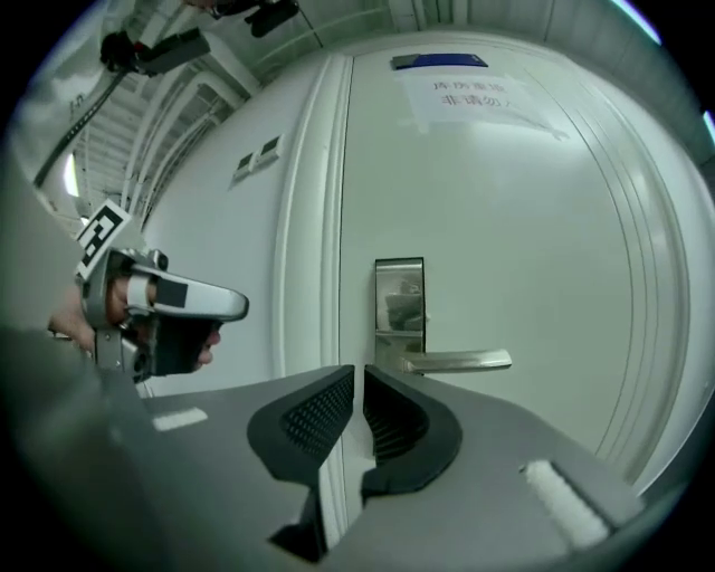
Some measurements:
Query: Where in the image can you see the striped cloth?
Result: I don't see the striped cloth anywhere in the frame.
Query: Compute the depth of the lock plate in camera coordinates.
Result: 22.2 centimeters
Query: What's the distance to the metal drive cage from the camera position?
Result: I'd need a view that shows the metal drive cage, and this one doesn't.
